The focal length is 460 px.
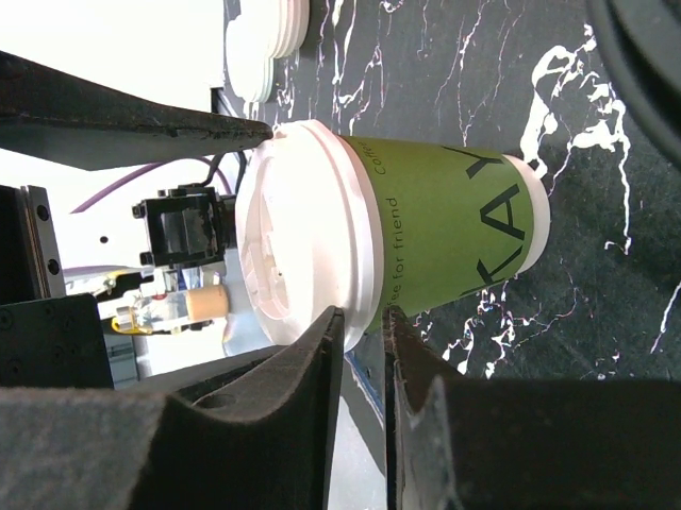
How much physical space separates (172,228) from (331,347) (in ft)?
1.291

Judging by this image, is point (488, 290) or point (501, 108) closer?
point (501, 108)

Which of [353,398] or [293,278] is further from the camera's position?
[353,398]

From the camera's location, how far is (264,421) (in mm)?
49

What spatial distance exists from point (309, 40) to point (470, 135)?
0.749 ft

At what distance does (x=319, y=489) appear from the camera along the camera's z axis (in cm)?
8.9

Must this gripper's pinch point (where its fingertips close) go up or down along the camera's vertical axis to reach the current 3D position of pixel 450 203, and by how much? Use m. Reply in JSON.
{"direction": "up", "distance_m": 0.038}

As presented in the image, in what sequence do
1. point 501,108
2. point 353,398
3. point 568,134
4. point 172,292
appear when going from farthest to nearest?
point 172,292 → point 353,398 → point 501,108 → point 568,134

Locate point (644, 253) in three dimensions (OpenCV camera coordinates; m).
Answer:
(0.114, -0.001, 0.162)

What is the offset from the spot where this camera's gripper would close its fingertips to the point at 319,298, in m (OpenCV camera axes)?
(-0.013, -0.005, 0.004)

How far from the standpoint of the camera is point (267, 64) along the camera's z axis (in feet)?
1.618

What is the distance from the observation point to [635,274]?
167 mm

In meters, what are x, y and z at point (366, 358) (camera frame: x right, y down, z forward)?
(0.023, 0.090, 0.399)

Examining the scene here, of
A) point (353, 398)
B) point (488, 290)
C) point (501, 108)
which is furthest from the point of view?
point (353, 398)

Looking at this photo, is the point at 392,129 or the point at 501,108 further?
the point at 392,129

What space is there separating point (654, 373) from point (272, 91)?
452mm

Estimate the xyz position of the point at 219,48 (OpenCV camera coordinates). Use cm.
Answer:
(-17.8, -30.9, 70.8)

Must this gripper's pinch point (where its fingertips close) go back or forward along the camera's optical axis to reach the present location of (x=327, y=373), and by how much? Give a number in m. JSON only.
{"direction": "back", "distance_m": 0.048}

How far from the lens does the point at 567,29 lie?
0.179 meters

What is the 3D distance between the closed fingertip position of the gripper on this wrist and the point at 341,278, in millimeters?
13

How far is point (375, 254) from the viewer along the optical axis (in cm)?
14.8

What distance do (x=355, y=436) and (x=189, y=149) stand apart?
1.124 feet

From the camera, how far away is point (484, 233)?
176 mm

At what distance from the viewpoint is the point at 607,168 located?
0.564ft

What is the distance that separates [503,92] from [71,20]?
0.622 metres

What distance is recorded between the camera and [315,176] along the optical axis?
15.0 cm

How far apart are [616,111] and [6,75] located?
0.193 meters
